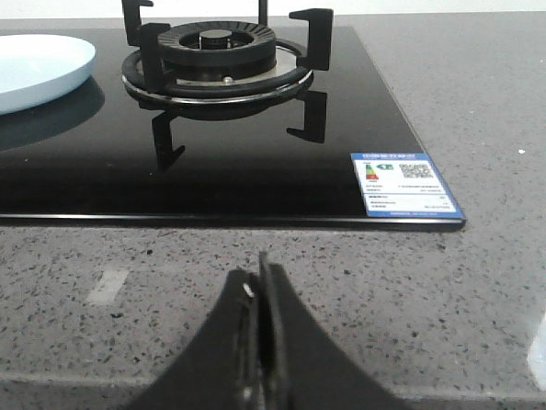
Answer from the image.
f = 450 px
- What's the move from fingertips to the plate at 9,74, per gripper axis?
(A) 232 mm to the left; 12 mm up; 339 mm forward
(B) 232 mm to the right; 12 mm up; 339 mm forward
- (A)
